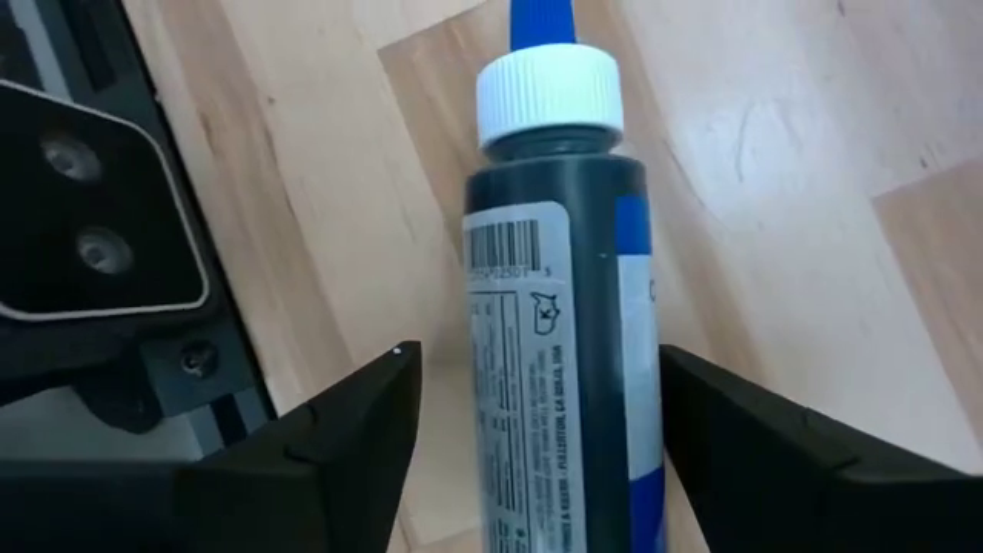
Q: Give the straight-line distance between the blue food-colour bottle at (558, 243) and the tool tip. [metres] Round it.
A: The blue food-colour bottle at (558, 243) lies roughly 0.04 m from the fingertips.
